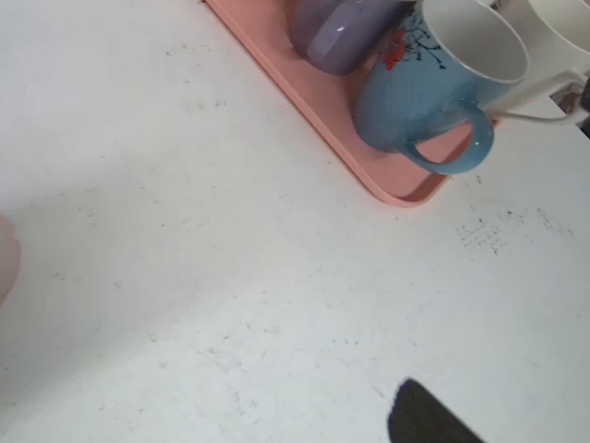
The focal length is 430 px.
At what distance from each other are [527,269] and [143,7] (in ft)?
1.206

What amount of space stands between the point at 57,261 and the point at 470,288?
29.2 cm

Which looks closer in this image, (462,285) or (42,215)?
(42,215)

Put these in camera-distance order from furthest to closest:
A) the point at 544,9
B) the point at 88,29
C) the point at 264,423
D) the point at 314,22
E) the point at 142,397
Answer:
the point at 544,9 > the point at 314,22 > the point at 88,29 > the point at 264,423 > the point at 142,397

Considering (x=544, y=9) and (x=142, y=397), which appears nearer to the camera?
(x=142, y=397)

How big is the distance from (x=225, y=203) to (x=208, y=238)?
0.091 feet

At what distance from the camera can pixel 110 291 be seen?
0.237 m

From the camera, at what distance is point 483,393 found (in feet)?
1.105

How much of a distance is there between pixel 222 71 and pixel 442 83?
15.7 centimetres

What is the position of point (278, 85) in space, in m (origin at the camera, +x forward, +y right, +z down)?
(0.364, -0.015, -0.107)

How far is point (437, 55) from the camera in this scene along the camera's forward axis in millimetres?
296

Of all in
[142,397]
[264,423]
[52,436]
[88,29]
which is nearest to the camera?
[52,436]

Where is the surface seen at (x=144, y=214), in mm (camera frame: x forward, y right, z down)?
(263, -94, -4)

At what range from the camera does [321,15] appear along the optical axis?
34.8 cm

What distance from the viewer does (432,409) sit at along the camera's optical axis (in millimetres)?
96

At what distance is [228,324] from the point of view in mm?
265

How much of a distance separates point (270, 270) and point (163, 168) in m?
0.093

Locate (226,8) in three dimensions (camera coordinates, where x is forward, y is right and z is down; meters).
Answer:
(0.366, -0.060, -0.177)

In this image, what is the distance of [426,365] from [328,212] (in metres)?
0.107

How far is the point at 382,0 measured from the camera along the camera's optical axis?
326 mm

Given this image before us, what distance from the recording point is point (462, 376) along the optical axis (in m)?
0.334

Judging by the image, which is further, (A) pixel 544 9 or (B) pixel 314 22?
(A) pixel 544 9

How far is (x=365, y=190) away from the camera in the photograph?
363 mm
